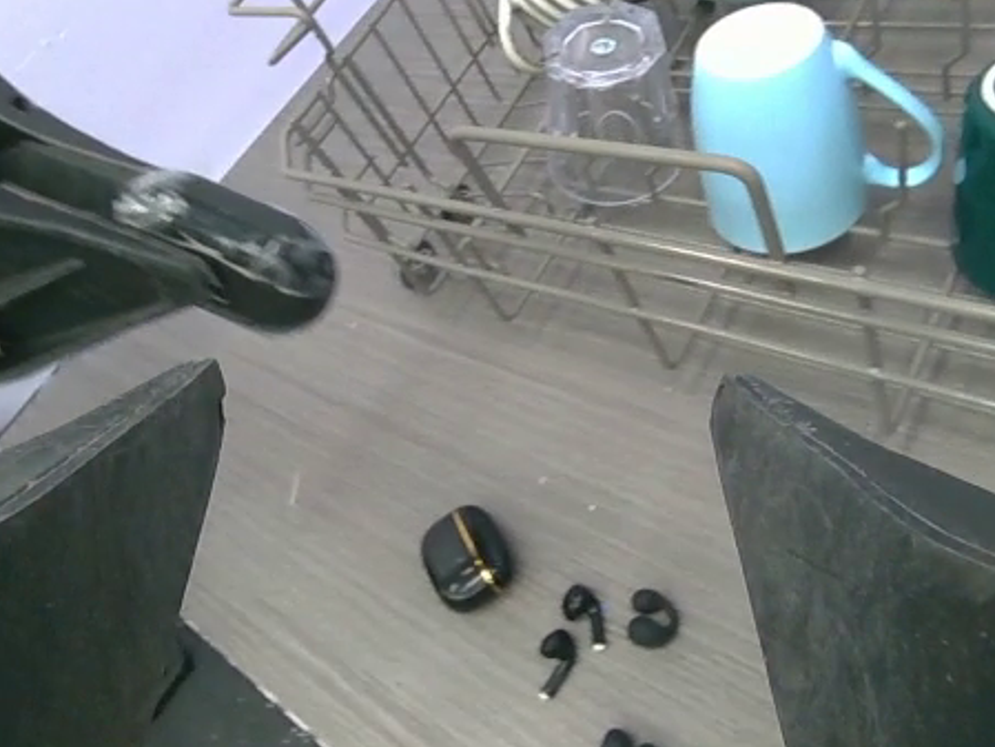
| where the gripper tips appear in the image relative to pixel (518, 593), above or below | above |
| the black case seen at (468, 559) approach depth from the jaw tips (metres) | 0.10 |
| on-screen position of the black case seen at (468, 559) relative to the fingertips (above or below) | below |
